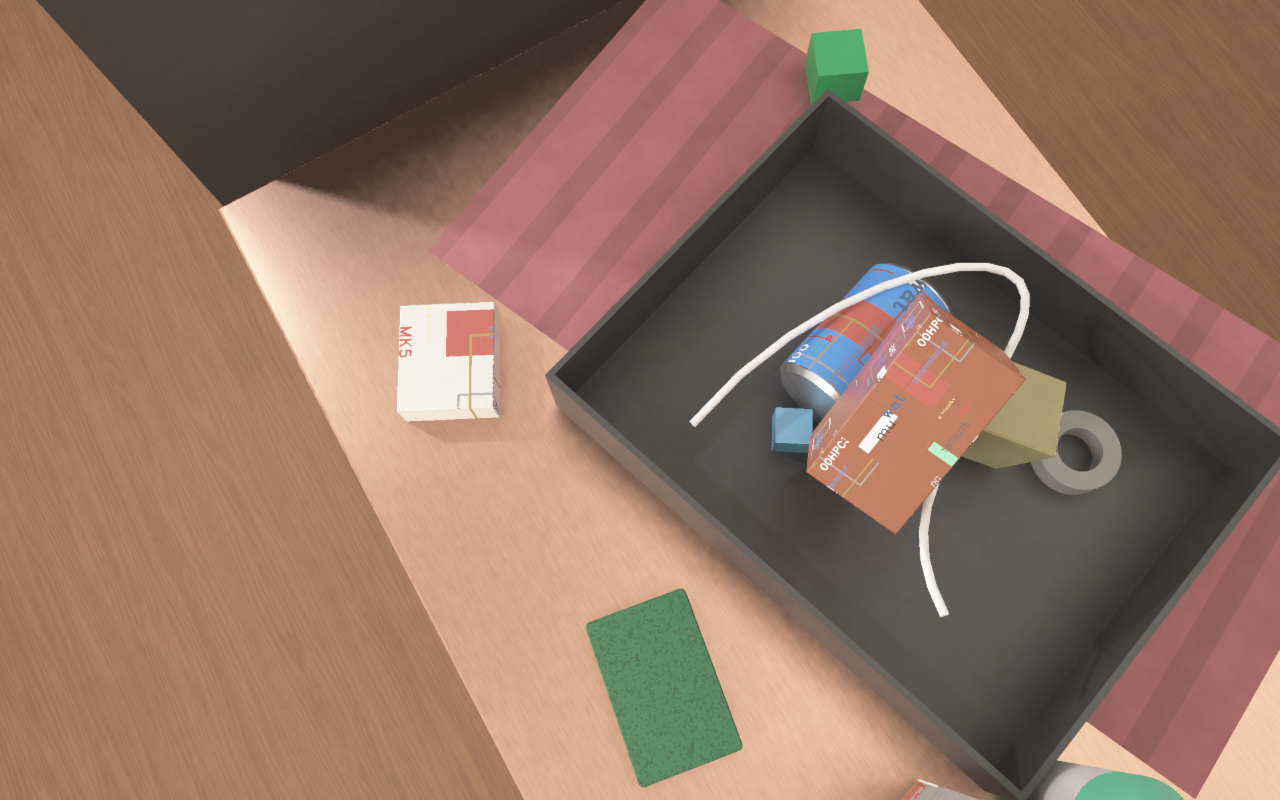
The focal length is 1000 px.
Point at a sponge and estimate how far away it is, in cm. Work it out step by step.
Position in the image: (663, 687)
Edge pixels: (631, 606), (692, 768)
Span in the image = √((692 - 631)² + (768 - 606)²) = 173 px
Real span ≈ 11.0 cm
Distance from the camera = focal length · real span / span in the image = 1000 · 11.0 / 173 = 63.6 cm
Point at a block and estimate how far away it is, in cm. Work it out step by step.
Position in the image: (837, 64)
Edge pixels: (806, 69), (867, 64)
Span in the image = √((867 - 806)² + (69 - 64)²) = 61 px
Real span ≈ 4.7 cm
Distance from the camera = focal length · real span / span in the image = 1000 · 4.7 / 61 = 77.0 cm
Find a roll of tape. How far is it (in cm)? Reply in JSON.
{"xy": [1099, 449], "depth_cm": 71.5}
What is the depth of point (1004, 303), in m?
0.76
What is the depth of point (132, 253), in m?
1.51
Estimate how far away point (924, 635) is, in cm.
69.5
